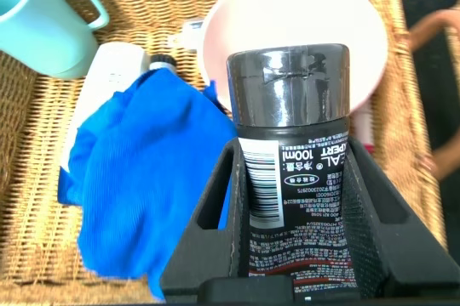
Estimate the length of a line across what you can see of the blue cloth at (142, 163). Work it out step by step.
Actual span ~ 14.1 cm
Edge pixels: (95, 270), (180, 79)
Span in the image = sqrt((180 - 95)**2 + (270 - 79)**2) = 209 px
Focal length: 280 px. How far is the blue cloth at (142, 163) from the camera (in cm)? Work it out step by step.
Distance from the camera = focal length * actual span / span in the image = 280 * 14.1 / 209 = 18.9 cm
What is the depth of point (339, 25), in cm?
26.5
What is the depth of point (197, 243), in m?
0.08
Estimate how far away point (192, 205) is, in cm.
17.3
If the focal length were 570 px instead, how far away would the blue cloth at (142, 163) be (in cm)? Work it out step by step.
Distance from the camera = focal length * actual span / span in the image = 570 * 14.1 / 209 = 38.5 cm
